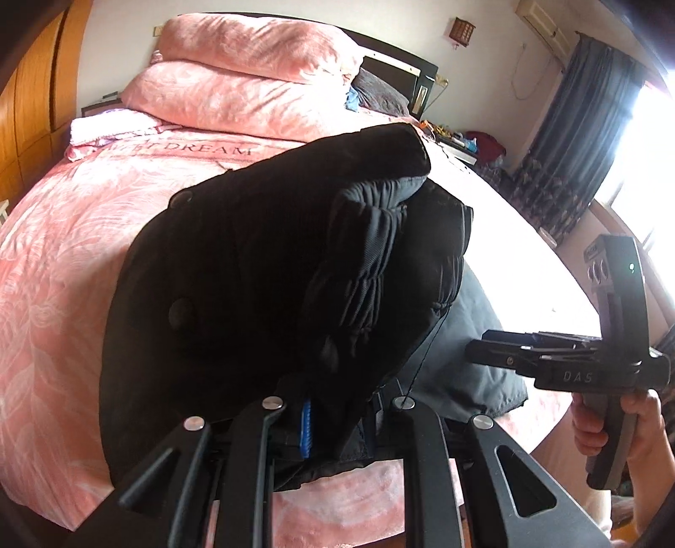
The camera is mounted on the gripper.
Where in the image do you see the cluttered nightstand, and how far from the camera (in cm)?
Answer:
(464, 143), 172.8 cm
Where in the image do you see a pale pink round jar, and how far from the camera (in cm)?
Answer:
no pale pink round jar visible
Can you tell how far the surface at (385, 285) is from the camera in cm?
Answer:
8.5
